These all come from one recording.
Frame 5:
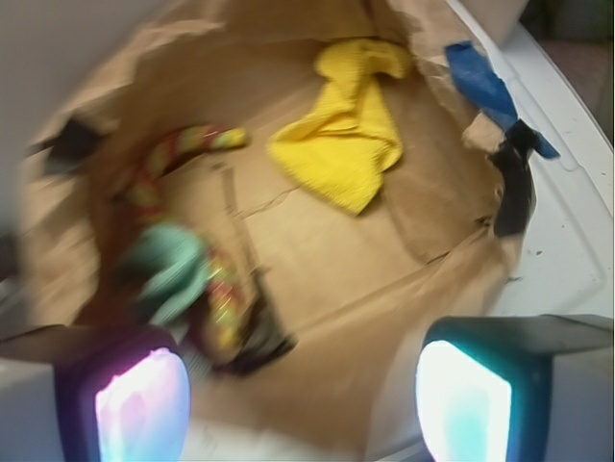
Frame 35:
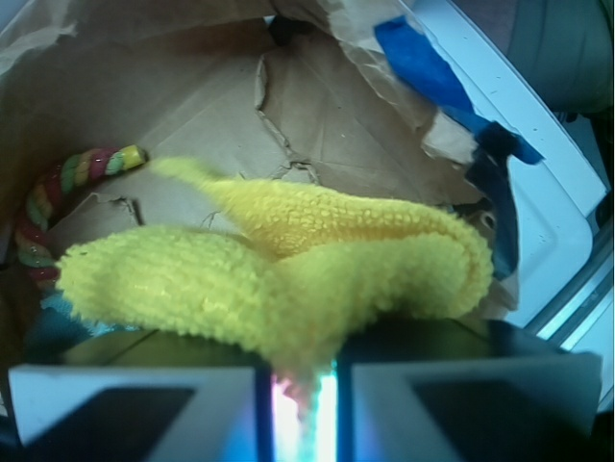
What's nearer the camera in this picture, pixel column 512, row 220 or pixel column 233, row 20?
Pixel column 512, row 220.
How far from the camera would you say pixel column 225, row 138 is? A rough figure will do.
20 cm.
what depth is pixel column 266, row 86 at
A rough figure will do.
20 cm.
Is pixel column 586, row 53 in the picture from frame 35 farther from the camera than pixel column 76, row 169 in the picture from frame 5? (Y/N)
Y.
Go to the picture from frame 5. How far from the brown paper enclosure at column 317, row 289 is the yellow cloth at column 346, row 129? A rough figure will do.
11 cm.
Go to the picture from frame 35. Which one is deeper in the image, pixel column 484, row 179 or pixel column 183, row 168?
Pixel column 183, row 168.
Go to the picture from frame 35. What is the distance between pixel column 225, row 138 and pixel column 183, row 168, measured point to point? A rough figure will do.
3 cm.
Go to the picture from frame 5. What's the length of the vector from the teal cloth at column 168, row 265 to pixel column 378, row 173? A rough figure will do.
15 cm.
